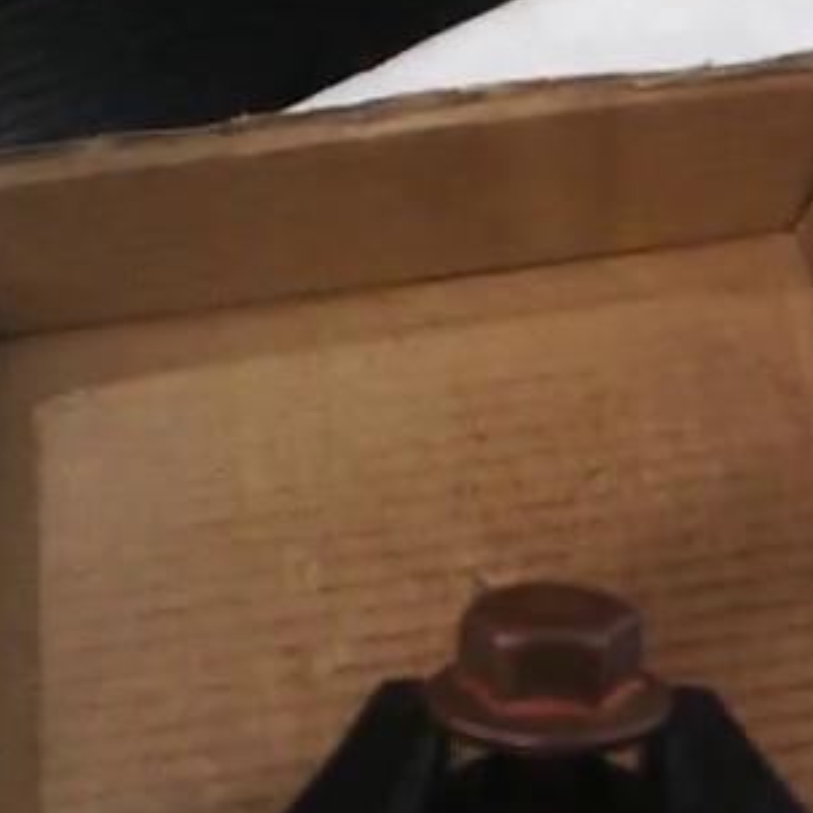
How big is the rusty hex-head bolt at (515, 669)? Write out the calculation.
Real size ≈ 1.6 cm
Edges: (444, 669), (642, 669)
Size in pixels = 642 - 444 = 198 px
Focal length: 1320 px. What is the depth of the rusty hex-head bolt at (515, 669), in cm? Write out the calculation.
Distance = focal length · real size / size in pixels = 1320 · 1.6 / 198 = 10.7 cm
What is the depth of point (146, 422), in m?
0.212
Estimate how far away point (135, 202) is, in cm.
19.4
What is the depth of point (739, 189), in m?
0.212
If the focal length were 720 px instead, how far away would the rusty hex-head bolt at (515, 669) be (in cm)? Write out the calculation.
Distance = focal length · real size / size in pixels = 720 · 1.6 / 198 = 5.8 cm
